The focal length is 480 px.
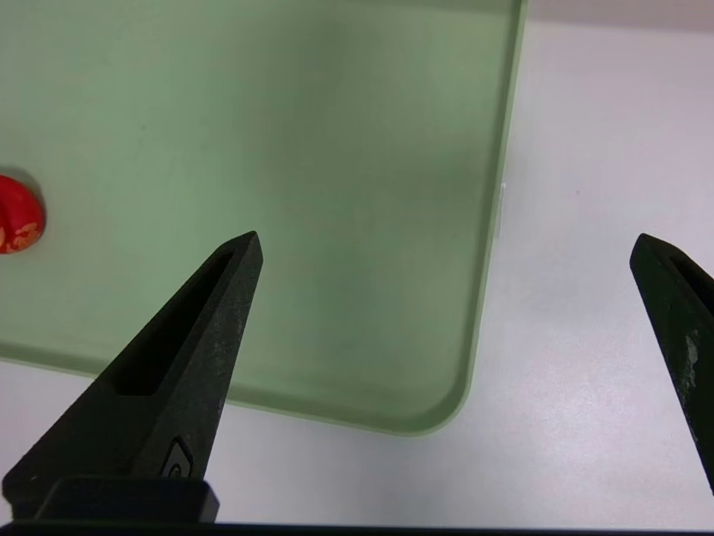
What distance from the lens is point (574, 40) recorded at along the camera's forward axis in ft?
0.795

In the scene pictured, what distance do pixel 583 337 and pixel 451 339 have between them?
0.232 feet

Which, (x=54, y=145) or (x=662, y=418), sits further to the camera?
(x=54, y=145)

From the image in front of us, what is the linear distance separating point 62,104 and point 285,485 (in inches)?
10.33

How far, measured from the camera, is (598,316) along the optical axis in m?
0.245

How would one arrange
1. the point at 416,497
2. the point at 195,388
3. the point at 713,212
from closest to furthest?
1. the point at 195,388
2. the point at 713,212
3. the point at 416,497

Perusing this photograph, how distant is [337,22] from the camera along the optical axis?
0.267m

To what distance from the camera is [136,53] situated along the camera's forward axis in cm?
29.3

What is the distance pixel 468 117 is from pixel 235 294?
188mm

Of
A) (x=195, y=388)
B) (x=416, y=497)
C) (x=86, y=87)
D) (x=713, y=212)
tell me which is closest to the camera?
(x=195, y=388)

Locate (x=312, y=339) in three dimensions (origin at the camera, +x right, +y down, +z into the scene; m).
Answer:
(-0.025, 0.041, 0.278)

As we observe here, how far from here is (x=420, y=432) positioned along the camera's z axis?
26.1cm

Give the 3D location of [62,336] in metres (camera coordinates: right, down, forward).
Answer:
(-0.179, 0.042, 0.312)

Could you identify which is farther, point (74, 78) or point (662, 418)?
point (74, 78)

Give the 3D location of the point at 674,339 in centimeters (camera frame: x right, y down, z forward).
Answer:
(6.3, 1.4, 8.9)

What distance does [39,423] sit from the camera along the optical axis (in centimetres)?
32.1

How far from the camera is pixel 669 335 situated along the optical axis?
91 millimetres

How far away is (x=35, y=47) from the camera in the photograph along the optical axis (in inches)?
12.05

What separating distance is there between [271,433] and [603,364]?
0.192 meters

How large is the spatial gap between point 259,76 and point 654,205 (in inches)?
8.90

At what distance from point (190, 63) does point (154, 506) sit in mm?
276

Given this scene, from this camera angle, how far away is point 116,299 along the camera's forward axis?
0.303 m

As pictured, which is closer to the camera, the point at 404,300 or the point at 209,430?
the point at 209,430
